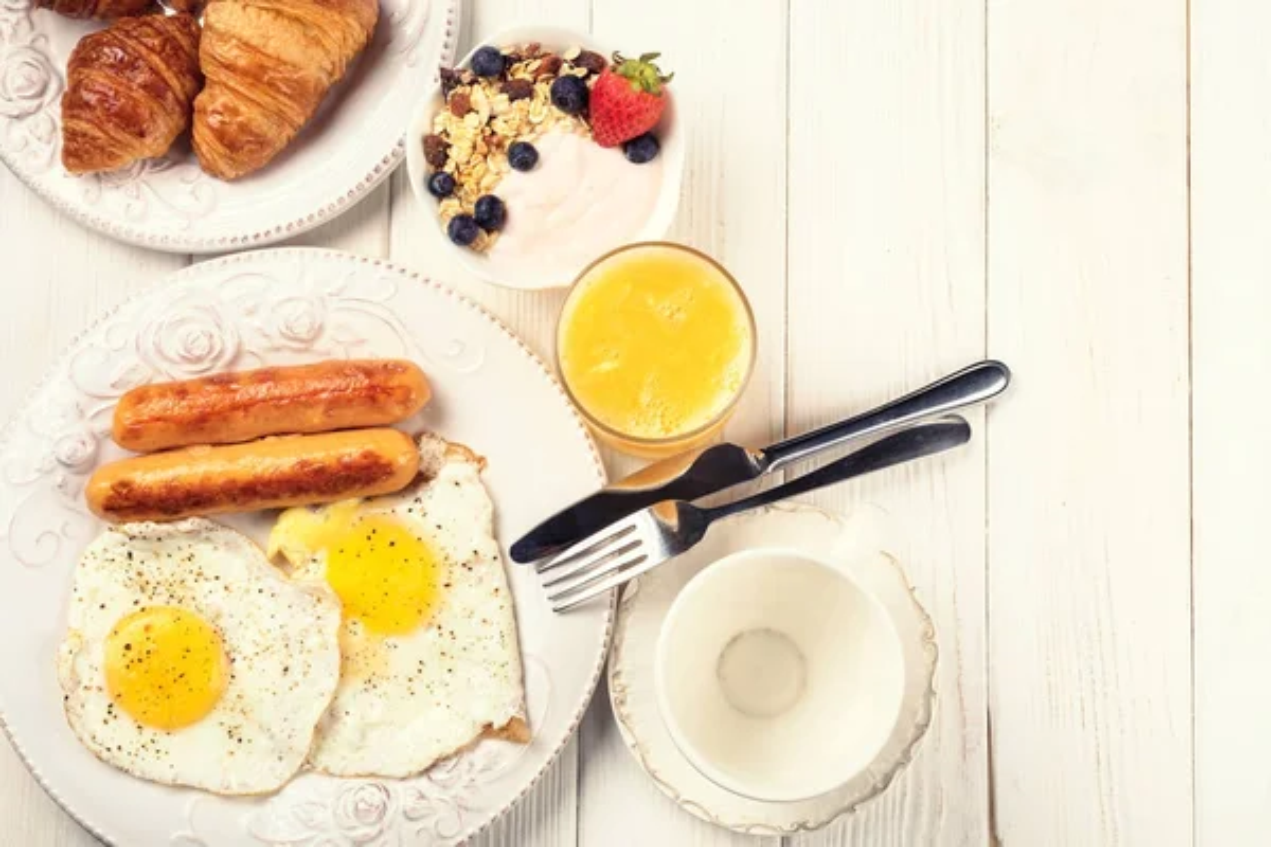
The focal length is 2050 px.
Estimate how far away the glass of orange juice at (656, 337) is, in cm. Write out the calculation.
Edges: (656, 241), (656, 459)
Actual size parallel to the image plane: about 9.1 cm
Size in the image = 459 - 241 = 218 px
Depth = focal length * actual size / size in the image = 2050 * 9.1 / 218 = 85.6 cm
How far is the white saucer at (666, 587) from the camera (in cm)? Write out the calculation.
Edges: (779, 503), (779, 835)
Actual size parallel to the image plane: about 13.9 cm
Size in the image = 835 - 503 = 332 px
Depth = focal length * actual size / size in the image = 2050 * 13.9 / 332 = 85.8 cm
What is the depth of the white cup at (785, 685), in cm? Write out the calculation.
Edges: (780, 548), (780, 802)
Actual size parallel to the image plane: about 10.5 cm
Size in the image = 802 - 548 = 254 px
Depth = focal length * actual size / size in the image = 2050 * 10.5 / 254 = 84.7 cm
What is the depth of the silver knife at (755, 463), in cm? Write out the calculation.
Edges: (513, 545), (1006, 366)
Actual size parallel to the image plane: about 22.3 cm
Size in the image = sqrt((1006 - 513)^2 + (545 - 366)^2) = 524 px
Depth = focal length * actual size / size in the image = 2050 * 22.3 / 524 = 87.2 cm
